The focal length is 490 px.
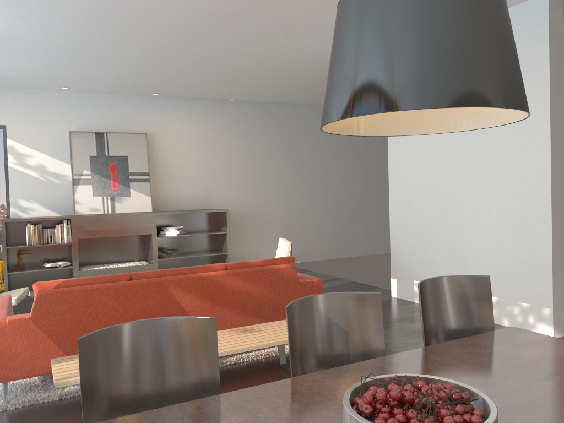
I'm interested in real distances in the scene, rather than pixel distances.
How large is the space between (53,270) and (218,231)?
2728 millimetres

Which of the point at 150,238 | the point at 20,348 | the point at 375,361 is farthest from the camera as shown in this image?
the point at 150,238

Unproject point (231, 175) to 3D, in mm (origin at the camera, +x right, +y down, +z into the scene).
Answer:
(-953, -595, 9134)

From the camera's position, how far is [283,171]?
9646 mm

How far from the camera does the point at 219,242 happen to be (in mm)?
8743

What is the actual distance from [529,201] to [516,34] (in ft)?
5.28

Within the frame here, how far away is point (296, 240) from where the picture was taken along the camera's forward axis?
32.2 feet

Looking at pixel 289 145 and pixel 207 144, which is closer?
pixel 207 144

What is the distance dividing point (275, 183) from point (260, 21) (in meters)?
4.86

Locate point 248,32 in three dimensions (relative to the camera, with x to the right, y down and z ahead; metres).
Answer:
(-0.36, -1.87, 5.23)

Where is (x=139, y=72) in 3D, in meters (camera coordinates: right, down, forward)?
(-1.98, -1.87, 6.78)

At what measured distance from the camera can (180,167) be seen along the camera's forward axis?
28.5 feet

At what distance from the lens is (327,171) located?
10.1 meters

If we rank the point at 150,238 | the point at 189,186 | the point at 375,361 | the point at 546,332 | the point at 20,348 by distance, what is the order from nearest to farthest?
the point at 375,361
the point at 20,348
the point at 546,332
the point at 150,238
the point at 189,186

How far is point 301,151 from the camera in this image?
9827 mm

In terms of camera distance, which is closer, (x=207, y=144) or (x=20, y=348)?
(x=20, y=348)

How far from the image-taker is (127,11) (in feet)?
14.9

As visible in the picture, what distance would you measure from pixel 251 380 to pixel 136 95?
19.7ft

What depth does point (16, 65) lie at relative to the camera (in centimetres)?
623

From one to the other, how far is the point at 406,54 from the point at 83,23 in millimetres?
4535

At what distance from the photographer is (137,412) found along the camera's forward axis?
5.71 feet

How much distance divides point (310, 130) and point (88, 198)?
4.50 meters
